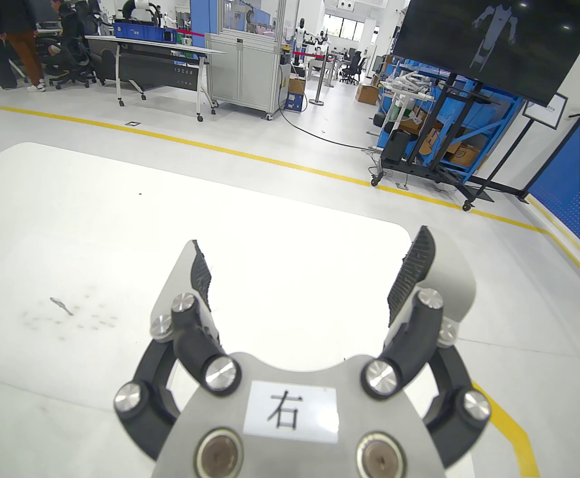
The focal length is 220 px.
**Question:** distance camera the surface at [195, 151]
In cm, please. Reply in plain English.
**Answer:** From the viewpoint of this photo, the surface at [195, 151] is 206.0 centimeters away.

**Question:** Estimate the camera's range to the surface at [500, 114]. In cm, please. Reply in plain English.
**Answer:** The surface at [500, 114] sits 213.2 centimeters from the camera.

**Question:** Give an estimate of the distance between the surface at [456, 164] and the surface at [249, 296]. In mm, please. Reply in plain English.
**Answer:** The estimated distance from the surface at [249, 296] to the surface at [456, 164] is 3189 millimeters.

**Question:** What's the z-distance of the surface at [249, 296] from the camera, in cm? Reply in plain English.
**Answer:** The surface at [249, 296] sits 31.1 centimeters from the camera.

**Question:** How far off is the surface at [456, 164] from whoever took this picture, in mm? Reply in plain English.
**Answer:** Along the camera's viewing axis, the surface at [456, 164] is 2566 millimeters out.

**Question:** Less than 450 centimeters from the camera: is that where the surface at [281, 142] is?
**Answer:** yep

